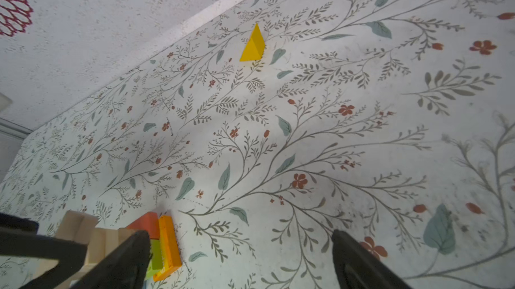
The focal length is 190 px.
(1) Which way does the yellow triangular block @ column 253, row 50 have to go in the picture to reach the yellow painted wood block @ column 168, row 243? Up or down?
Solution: down
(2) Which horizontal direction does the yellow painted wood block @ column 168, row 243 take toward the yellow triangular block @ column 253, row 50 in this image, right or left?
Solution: right
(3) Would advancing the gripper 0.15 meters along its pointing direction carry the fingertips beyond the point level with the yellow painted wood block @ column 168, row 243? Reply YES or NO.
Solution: YES.
